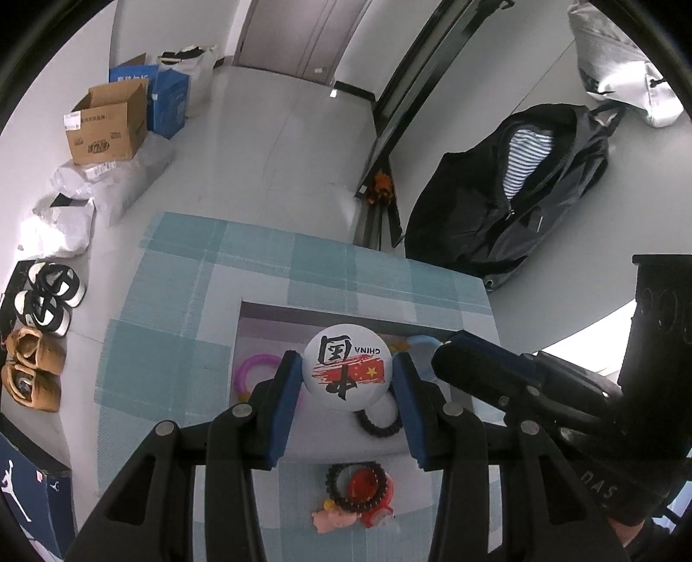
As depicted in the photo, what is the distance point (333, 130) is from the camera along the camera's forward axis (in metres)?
1.28

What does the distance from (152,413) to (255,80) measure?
2.07 m

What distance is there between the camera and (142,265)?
19.1 cm

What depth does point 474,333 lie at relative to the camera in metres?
0.31

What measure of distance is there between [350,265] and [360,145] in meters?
1.27

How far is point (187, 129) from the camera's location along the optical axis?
2.855 feet

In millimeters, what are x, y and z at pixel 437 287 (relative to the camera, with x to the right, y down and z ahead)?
(116, -10, 325)

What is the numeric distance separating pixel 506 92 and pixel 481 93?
0.391ft

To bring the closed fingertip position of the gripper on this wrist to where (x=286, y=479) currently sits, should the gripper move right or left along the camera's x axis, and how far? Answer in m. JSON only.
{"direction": "left", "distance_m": 0.044}

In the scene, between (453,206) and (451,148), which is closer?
(453,206)

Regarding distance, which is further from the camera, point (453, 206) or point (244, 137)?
point (244, 137)

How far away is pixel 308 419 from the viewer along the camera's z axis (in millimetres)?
192

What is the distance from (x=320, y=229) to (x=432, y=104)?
0.70m

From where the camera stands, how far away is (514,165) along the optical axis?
0.913 feet

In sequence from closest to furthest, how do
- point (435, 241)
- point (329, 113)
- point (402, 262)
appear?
point (402, 262)
point (435, 241)
point (329, 113)

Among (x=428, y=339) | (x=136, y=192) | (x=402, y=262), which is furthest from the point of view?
(x=136, y=192)

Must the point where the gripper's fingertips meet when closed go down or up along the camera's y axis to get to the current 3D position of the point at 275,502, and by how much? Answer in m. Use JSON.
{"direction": "down", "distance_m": 0.121}

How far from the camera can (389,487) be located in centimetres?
18.1

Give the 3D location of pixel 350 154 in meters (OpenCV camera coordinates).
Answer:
(0.025, -0.701, 1.199)

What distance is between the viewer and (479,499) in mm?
42

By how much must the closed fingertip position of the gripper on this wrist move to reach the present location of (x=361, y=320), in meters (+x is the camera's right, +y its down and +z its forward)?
(0.012, -0.017, 0.060)

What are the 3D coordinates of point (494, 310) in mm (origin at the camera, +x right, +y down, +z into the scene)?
(302, 31, 481)

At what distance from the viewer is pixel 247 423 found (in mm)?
71

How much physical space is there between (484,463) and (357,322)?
0.15 meters

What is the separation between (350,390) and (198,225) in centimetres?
22.5

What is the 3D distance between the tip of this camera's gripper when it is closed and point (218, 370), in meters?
0.12

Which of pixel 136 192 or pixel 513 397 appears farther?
pixel 136 192
